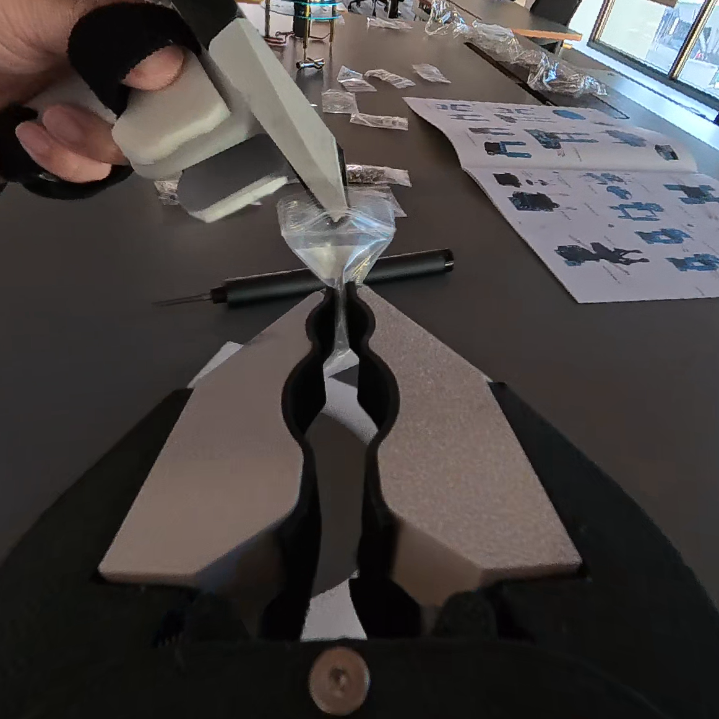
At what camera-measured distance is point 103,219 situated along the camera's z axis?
0.33 metres

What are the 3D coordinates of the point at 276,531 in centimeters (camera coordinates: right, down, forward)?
(-1.2, 2.4, 7.0)

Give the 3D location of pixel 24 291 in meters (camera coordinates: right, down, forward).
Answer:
(-0.186, -0.039, 0.270)

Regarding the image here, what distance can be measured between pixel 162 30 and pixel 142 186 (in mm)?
249

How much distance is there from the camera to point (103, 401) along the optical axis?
0.746 ft

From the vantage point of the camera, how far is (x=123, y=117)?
0.517 feet

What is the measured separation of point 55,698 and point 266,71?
0.491 feet

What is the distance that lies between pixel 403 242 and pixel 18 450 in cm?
26.6

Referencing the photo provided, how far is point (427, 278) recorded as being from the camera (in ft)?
1.10

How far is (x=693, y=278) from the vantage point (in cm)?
38.3

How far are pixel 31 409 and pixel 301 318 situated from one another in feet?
0.56

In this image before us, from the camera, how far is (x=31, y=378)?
0.23 m

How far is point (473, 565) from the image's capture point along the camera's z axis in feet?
0.22

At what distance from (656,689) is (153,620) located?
0.06 meters

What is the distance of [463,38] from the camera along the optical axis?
0.92m

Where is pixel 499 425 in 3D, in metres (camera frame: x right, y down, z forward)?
(0.024, 0.011, 0.088)

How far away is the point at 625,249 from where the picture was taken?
1.312 ft
